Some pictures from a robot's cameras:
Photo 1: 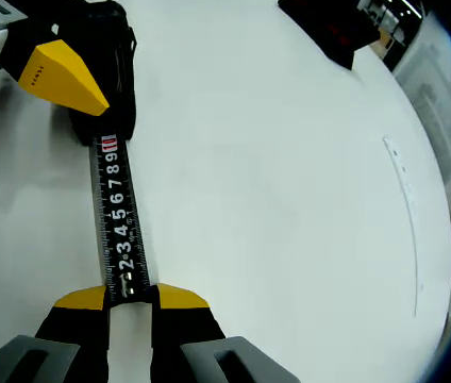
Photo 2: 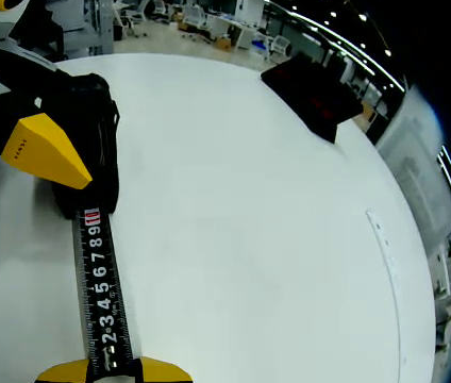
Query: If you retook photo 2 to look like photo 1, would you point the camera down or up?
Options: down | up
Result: down
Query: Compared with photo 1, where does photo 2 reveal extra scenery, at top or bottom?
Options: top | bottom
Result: top
